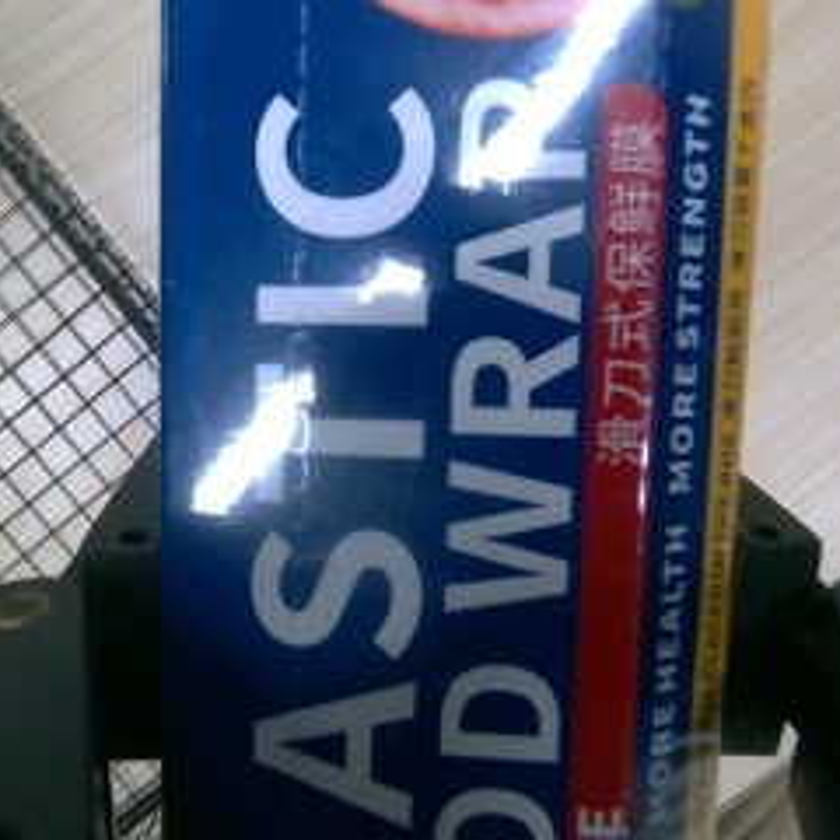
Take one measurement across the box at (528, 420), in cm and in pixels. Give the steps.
True size ≈ 5.1 cm
Opposite edges: (162, 420), (740, 420)
Size in pixels = 740 - 162 = 578 px
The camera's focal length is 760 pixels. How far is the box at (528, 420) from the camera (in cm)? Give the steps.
Distance from the camera = focal length × true size / size in pixels = 760 × 5.1 / 578 = 6.7 cm
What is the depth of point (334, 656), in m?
0.068
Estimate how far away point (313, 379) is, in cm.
6.6
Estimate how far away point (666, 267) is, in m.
0.064
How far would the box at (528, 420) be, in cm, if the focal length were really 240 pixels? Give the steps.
Distance from the camera = focal length × true size / size in pixels = 240 × 5.1 / 578 = 2.1 cm
